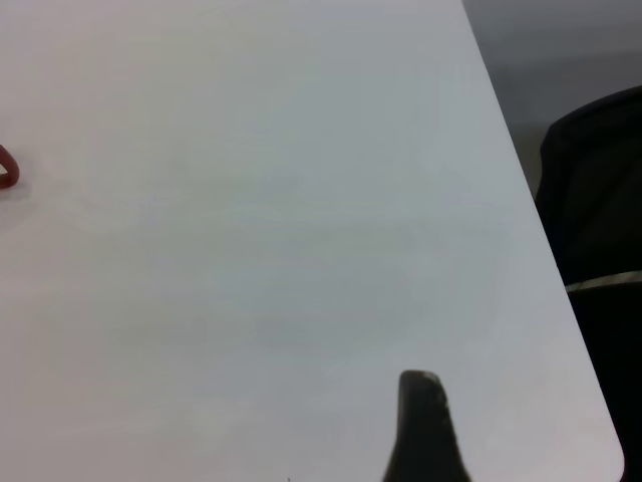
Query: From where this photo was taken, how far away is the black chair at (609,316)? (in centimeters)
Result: 70.6 cm
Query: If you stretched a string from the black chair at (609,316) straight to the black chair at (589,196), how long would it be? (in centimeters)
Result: 14.2 cm
